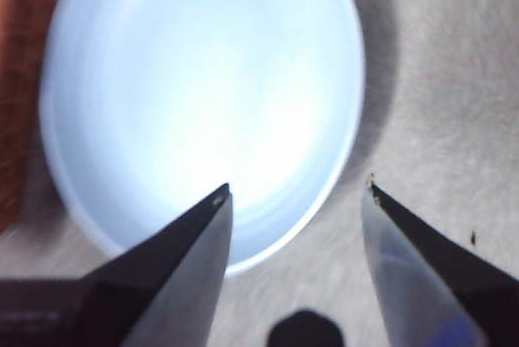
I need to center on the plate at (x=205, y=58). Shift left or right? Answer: Should be left.
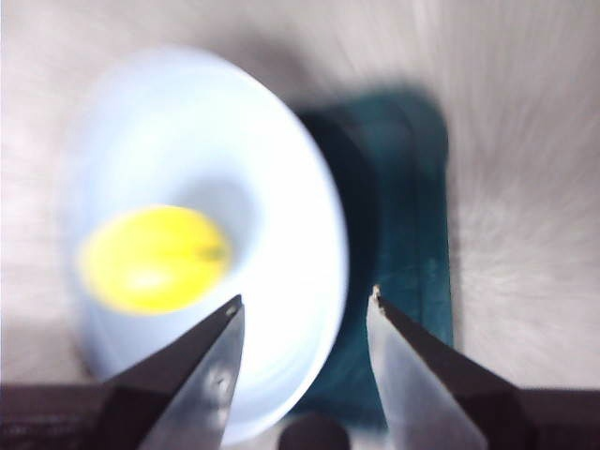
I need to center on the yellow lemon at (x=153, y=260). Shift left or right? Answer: Should be left.
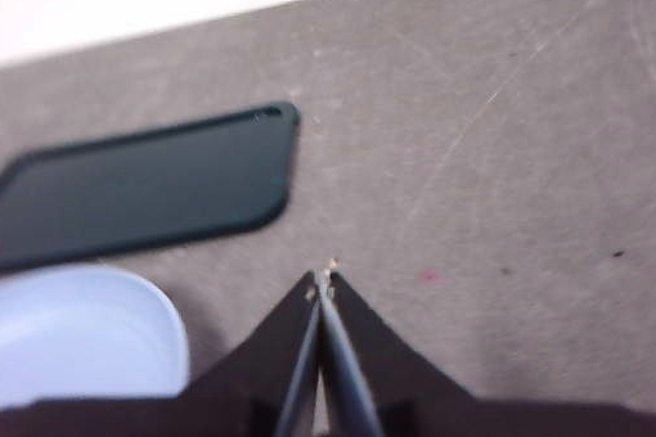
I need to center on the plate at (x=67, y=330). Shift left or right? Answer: Should be left.
